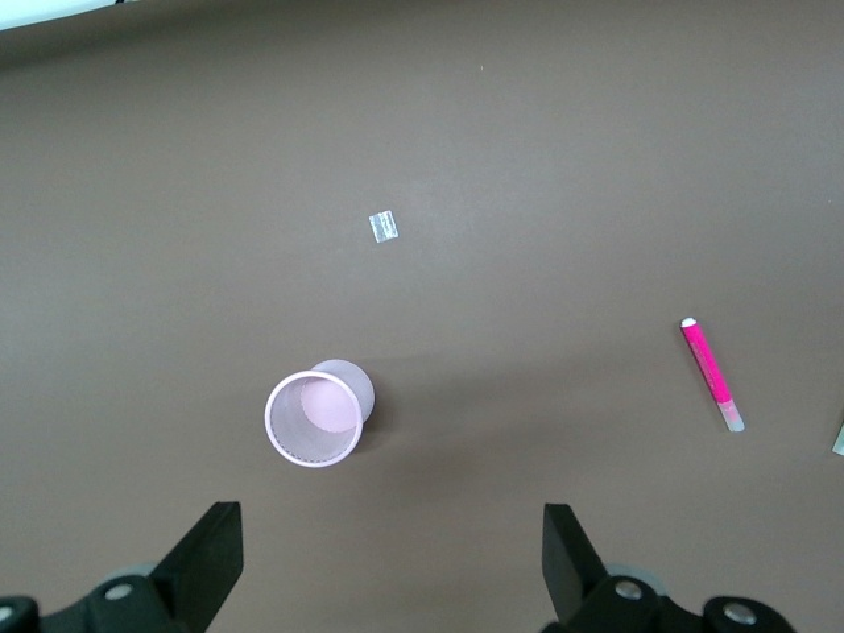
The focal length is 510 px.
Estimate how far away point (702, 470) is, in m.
0.551
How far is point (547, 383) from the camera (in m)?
0.549
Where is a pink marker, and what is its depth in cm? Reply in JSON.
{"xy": [693, 332], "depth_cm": 53.4}
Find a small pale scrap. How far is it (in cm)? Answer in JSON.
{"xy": [383, 223], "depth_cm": 54.1}
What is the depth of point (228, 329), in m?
0.556
